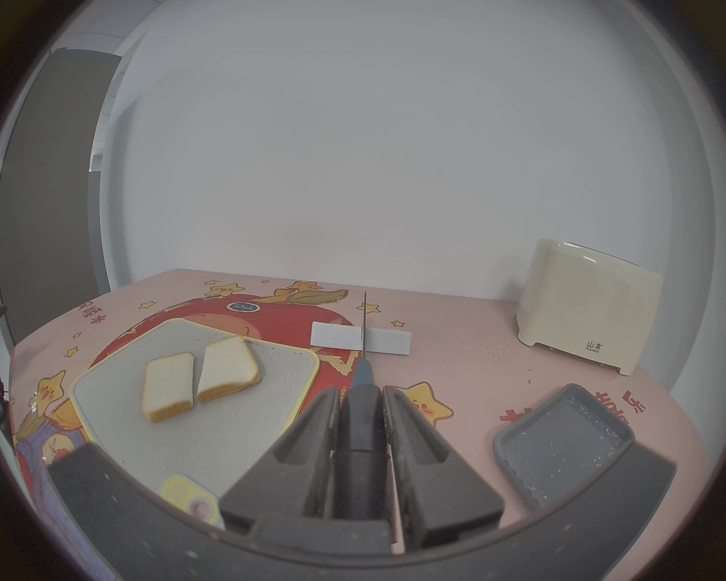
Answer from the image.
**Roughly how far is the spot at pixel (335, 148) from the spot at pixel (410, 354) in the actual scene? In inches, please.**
approx 16.5 in

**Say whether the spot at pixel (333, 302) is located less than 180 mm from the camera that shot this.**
no

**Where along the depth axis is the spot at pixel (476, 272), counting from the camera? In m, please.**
I'd estimate 0.405 m.

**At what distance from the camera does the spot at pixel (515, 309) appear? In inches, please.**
It's about 14.3 in away.

